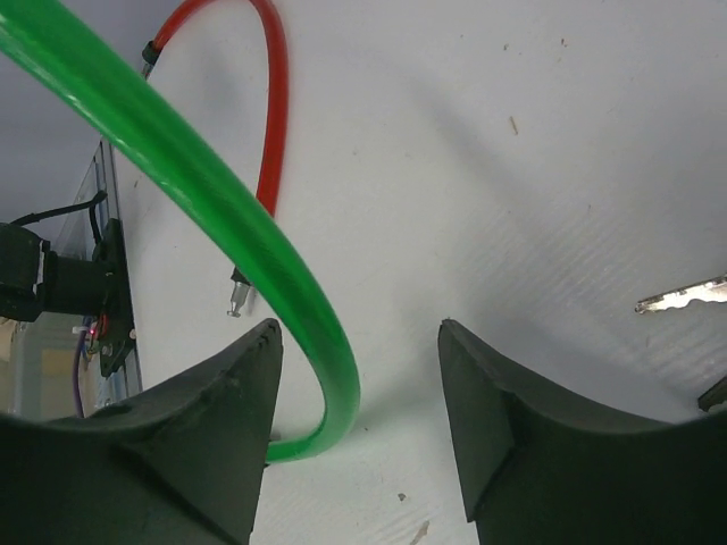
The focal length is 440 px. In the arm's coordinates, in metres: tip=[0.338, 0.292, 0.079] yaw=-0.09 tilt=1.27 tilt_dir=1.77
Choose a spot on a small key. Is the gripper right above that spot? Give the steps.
Small key: at (700, 292)
Where the gripper would land: (456, 344)
Error right in the image ~ 0.089 m
Error up in the image ~ 0.009 m
Image right, in the arm's axes = (cos(yaw), sin(yaw)) = (cos(-0.09), sin(-0.09)) = (0.996, -0.090)
Image up, in the arm's axes = (-sin(yaw), cos(yaw)) = (0.090, 0.996)
Move = error right * image right + error up * image up = 0.089 * (0.996, -0.090) + 0.009 * (0.090, 0.996) = (0.089, 0.001) m
Goal = tip + move = (0.338, 0.292) + (0.089, 0.001) = (0.427, 0.293) m
Distance to move = sqrt(0.089**2 + 0.001**2) = 0.089 m
Lined up (within 0.02 m)? 0.089 >= 0.02, so no
